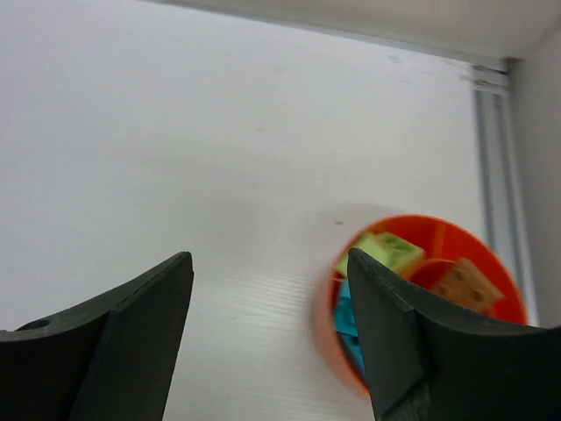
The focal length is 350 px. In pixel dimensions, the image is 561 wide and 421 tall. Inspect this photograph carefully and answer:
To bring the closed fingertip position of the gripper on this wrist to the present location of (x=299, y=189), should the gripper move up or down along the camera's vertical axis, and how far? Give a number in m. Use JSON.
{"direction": "up", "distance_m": 0.046}

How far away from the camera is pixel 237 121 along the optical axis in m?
0.41

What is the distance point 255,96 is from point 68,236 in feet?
0.86

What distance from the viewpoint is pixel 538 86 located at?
1.507ft

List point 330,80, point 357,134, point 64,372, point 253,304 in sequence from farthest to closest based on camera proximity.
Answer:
point 330,80 > point 357,134 > point 253,304 > point 64,372

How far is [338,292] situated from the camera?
24.3 cm

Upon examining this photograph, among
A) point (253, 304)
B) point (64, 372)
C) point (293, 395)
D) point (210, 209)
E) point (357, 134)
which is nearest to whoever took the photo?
point (64, 372)

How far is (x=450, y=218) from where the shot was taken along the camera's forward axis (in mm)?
383

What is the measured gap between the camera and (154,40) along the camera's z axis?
1.498 ft

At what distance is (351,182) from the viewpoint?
1.285 ft

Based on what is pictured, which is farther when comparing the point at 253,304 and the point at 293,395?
the point at 253,304

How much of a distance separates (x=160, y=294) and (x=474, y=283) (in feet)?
0.62

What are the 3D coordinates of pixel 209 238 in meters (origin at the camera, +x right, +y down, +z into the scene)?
(-0.074, 0.026, 0.353)

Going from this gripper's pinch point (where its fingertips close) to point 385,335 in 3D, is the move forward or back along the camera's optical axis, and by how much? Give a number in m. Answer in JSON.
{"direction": "back", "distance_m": 0.053}

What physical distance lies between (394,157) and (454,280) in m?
0.22

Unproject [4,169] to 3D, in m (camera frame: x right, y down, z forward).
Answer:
(-0.296, -0.046, 0.365)

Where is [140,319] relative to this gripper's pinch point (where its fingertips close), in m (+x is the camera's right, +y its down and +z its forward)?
(-0.034, 0.010, -0.054)

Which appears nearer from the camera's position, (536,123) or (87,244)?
(87,244)

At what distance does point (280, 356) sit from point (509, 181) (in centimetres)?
34.8

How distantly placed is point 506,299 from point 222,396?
24.5 centimetres

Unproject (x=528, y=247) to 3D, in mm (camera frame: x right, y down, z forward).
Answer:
(287, 41, 400)

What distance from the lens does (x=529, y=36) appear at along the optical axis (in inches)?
18.59

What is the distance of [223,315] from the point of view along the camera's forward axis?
0.32 metres

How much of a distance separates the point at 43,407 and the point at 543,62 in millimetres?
610

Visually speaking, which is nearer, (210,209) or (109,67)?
(210,209)

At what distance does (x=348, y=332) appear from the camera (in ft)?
0.77

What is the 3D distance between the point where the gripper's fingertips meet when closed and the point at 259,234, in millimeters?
210
